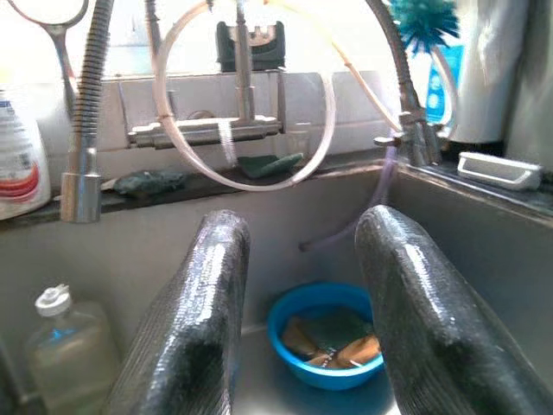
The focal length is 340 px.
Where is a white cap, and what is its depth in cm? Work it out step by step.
Position in the image: (54, 302)
Opposite edges: (49, 288), (57, 314)
Size in pixels = √((57 - 49)² + (314 - 288)²) = 27 px
Actual size ≈ 2.5 cm
Depth = focal length · actual size / size in pixels = 340 · 2.5 / 27 = 31.5 cm
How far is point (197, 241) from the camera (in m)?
0.080
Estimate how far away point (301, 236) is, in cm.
47.5
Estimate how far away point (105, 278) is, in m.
0.385
